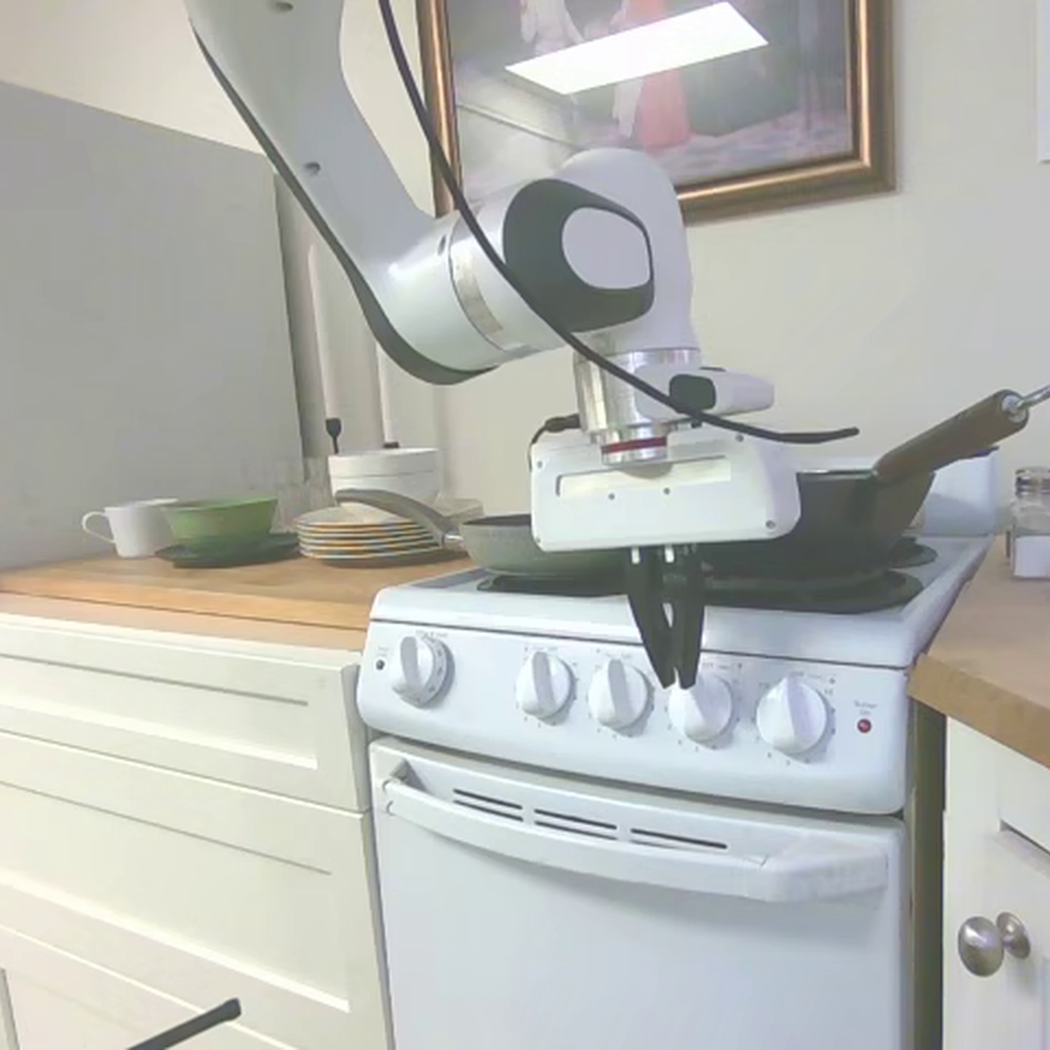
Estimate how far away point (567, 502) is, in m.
0.61
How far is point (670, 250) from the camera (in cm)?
55.2
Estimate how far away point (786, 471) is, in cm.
53.7
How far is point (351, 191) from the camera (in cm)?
51.0
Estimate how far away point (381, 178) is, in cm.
52.7
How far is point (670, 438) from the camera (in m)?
0.55
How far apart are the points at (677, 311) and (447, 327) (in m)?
0.15
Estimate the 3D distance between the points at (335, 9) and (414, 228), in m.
0.12
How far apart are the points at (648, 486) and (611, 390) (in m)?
0.07
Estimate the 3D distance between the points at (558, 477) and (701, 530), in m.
0.12
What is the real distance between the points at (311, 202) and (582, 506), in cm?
25.2
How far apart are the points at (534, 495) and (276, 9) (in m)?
0.33
